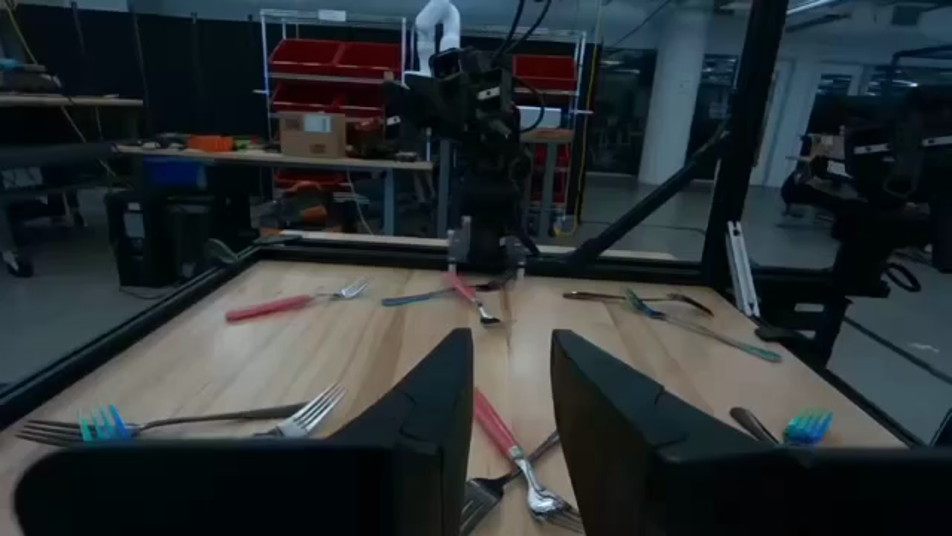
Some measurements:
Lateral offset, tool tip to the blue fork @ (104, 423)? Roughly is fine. left 0.30 meters
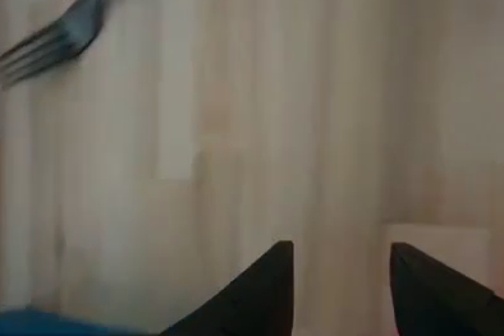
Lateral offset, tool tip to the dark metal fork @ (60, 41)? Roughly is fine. left 0.15 meters
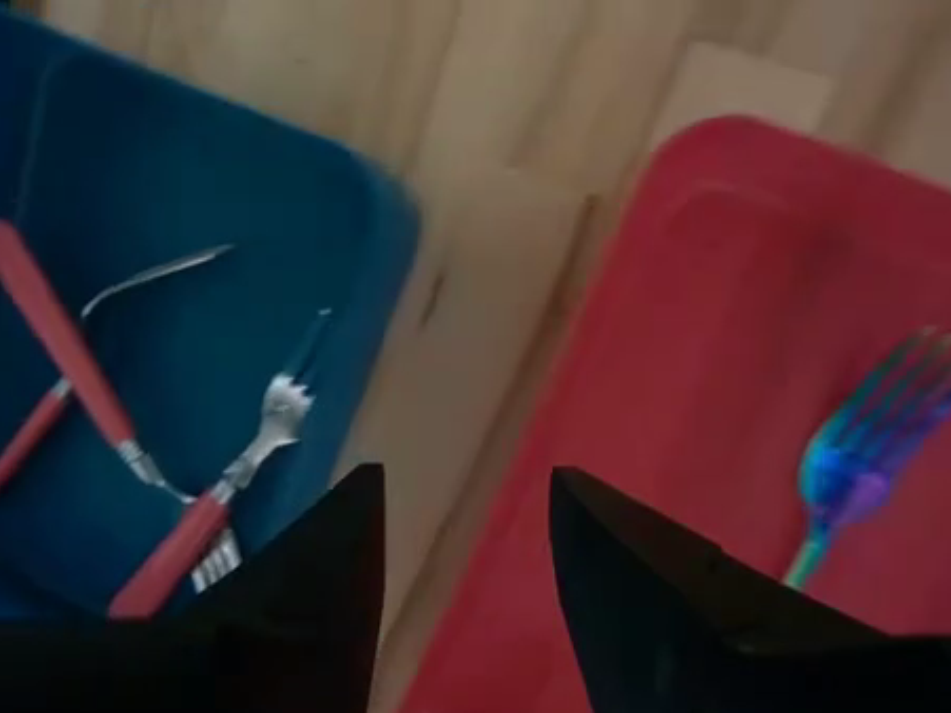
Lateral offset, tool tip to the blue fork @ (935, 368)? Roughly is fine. right 0.14 meters
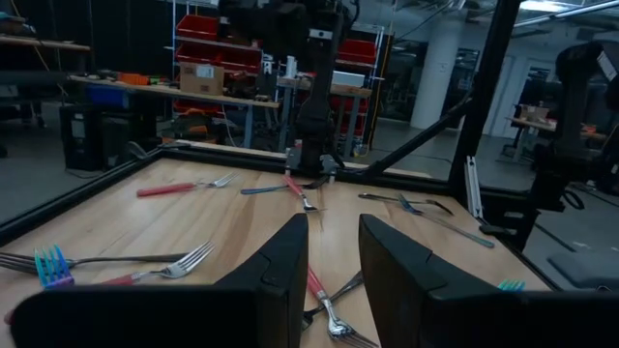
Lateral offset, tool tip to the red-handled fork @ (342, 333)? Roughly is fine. right 0.02 meters
